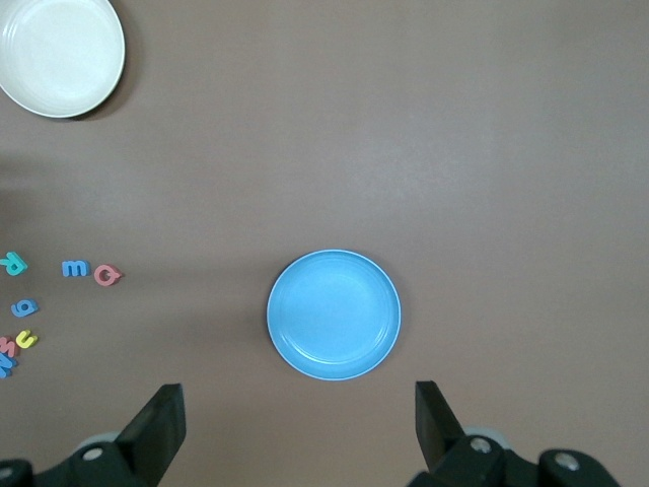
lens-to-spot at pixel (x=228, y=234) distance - 59.2 centimeters
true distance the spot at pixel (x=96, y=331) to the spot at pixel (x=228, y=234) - 26.0 centimeters
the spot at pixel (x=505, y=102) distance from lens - 56.8 centimeters
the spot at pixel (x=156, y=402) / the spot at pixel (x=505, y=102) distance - 59.9 centimeters
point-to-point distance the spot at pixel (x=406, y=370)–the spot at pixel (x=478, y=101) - 41.6 centimeters
